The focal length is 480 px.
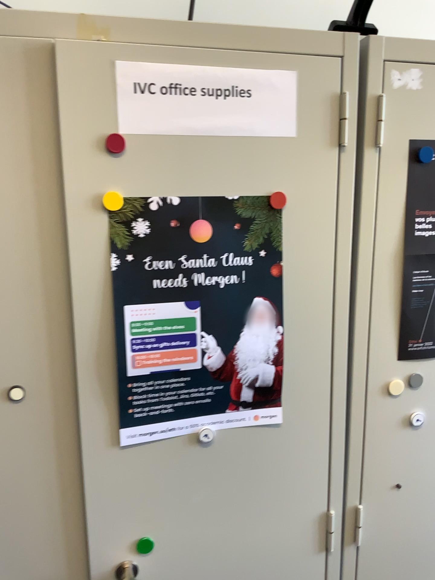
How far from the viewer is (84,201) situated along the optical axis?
757mm

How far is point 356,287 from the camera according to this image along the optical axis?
0.92 metres

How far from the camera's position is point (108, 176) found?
0.76 m

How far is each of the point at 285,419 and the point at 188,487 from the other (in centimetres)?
22

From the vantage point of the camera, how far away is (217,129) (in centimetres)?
79

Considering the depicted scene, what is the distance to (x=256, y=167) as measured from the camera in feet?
2.69

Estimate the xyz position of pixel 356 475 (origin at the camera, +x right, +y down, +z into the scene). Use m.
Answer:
(0.28, 0.39, 0.99)

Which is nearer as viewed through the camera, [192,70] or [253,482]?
[192,70]

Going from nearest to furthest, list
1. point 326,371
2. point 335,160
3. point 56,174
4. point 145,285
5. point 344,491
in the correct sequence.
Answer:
point 56,174, point 145,285, point 335,160, point 326,371, point 344,491

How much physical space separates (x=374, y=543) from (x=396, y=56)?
3.17 ft

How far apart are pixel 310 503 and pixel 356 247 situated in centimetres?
52

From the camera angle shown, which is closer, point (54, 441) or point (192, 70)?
point (192, 70)

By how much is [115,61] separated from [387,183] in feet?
1.70

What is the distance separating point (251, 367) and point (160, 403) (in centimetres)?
17

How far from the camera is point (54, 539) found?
2.81 ft

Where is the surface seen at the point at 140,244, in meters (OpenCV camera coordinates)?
(-0.12, -0.06, 0.79)

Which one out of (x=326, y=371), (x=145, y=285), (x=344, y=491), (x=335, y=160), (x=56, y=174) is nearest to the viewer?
(x=56, y=174)

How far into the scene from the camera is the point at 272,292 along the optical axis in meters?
0.86

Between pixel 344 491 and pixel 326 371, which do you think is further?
pixel 344 491

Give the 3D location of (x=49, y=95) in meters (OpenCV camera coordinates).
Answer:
(-0.25, -0.29, 0.73)

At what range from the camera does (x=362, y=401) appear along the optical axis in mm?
958

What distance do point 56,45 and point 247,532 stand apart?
912 millimetres

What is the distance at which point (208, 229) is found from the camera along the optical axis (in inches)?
32.0
